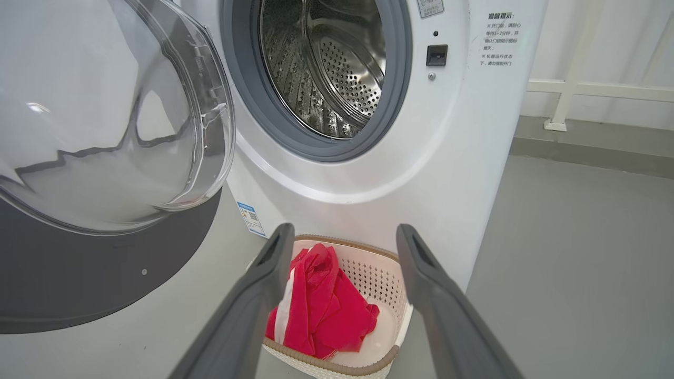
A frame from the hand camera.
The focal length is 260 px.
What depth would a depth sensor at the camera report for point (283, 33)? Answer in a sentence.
The distance from the camera to point (283, 33) is 26.7 inches.
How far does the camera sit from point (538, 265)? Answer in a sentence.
The range from the camera to point (538, 265) is 24.4 inches.
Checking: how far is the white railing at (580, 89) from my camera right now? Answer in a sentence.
The white railing at (580, 89) appears at a camera distance of 36.4 inches.
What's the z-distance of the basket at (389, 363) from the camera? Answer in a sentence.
As far as I can tell, the basket at (389, 363) is 13.8 inches from the camera.
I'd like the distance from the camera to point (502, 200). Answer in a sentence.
In this image, the depth of point (502, 200) is roughly 32.0 inches.
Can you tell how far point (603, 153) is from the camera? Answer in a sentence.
Point (603, 153) sits 34.4 inches from the camera.
